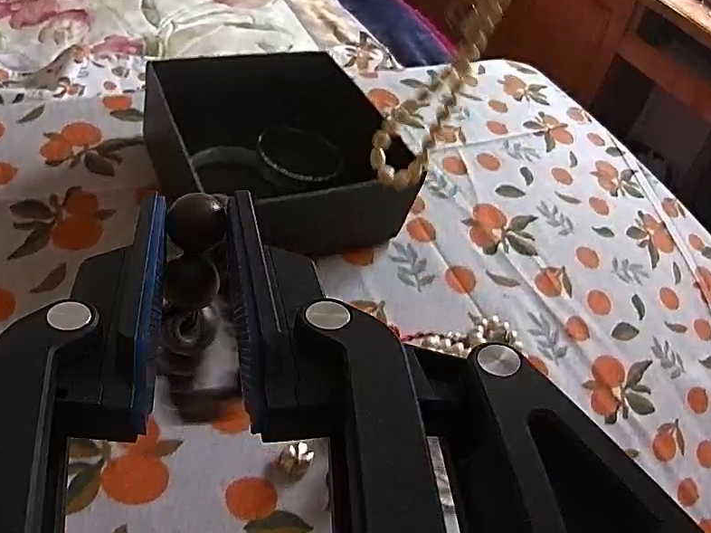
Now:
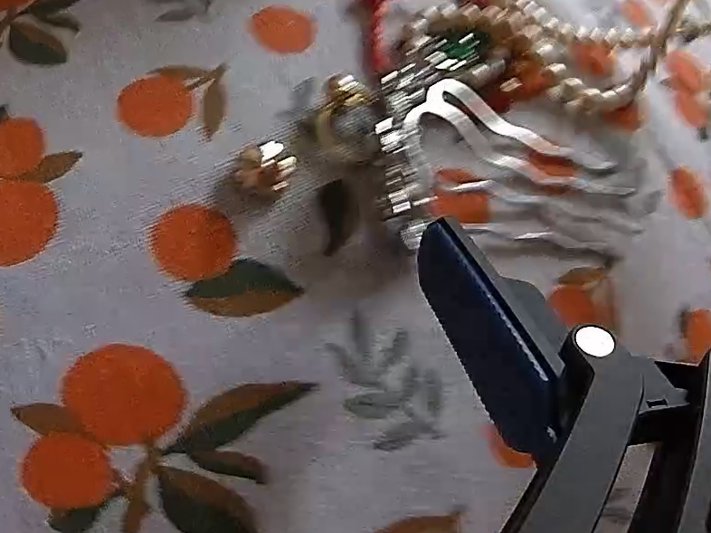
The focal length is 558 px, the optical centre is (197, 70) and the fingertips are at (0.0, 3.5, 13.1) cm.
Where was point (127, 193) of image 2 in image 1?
[210, 467]
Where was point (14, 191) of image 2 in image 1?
[139, 461]
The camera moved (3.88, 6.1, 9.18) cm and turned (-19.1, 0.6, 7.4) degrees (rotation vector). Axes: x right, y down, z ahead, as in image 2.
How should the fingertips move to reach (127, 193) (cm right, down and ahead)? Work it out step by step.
Same point in image 1: (210, 467)
Lens distortion: too large to triangulate
Depth ≈ 14.1 cm
Right of the camera = (x - centre x) * depth / focal length = (127 - 197) * 14.1 / 558 = -1.8 cm
Down from the camera = (y - centre y) * depth / focal length = (193 - 70) * 14.1 / 558 = 3.1 cm
From the fingertips = (right, down, depth) - fingertips = (-1.8, 3.1, 14.1) - (0.0, 3.5, 13.1) = (-1.8, -0.4, 1.0) cm
Between the fingers? maybe
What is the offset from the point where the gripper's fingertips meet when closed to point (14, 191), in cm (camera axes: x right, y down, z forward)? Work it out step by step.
Same point in image 1: (139, 461)
Lens distortion: significant, but it mostly cancels in the depth
Corrected for the turn = (139, 461) rotated by (19.1, -0.6, -7.4) degrees = (175, 233)
Shift in x = 175 - 14 = 161 px
Pixels from centre = 175 - 197 = -22 px
Depth = (focal length * move right - pixels from centre * move ahead) / shift = (558 * 3.88 - (-22) * 9.18) / 161 = (2165.04 - (-201.96)) / 161 = 2367 / 161 = 14.7 cm
Right of the camera ≈ -5.1 cm
Down from the camera ≈ 3.4 cm
From the fingertips = (right, down, depth) - fingertips = (-5.1, 3.4, 14.7) - (0.0, 3.5, 13.1) = (-5.1, -0.1, 1.6) cm
Between the fingers? no
